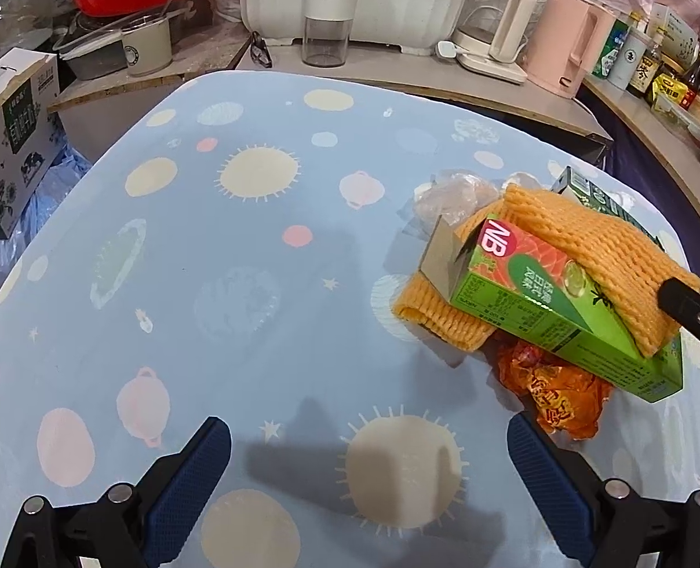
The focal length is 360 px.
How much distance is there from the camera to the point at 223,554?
125 mm

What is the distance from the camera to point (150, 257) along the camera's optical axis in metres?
0.21

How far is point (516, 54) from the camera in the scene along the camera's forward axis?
0.56 meters

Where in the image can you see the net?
[586, 239]

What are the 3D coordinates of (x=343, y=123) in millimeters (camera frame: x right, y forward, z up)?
(-8, 318, 154)

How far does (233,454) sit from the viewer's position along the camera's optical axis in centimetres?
15.5

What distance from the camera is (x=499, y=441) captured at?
17.1 cm

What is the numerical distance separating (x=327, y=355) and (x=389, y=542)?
0.342ft

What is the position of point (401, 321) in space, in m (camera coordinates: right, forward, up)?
(0.030, 0.207, -0.022)

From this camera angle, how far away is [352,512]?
0.14 metres

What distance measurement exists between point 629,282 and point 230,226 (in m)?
0.24

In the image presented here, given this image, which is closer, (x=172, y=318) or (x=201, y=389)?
(x=201, y=389)

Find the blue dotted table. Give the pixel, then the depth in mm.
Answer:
(248,297), 205 mm

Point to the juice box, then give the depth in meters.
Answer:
(539, 297), 0.144 meters

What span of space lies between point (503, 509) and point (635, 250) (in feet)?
0.52

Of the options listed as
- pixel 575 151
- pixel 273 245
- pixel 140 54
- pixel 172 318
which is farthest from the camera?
pixel 575 151

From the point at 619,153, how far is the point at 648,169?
94 mm

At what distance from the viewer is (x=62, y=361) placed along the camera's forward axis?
0.17m

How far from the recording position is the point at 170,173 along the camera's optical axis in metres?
0.26

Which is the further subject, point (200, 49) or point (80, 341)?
point (200, 49)
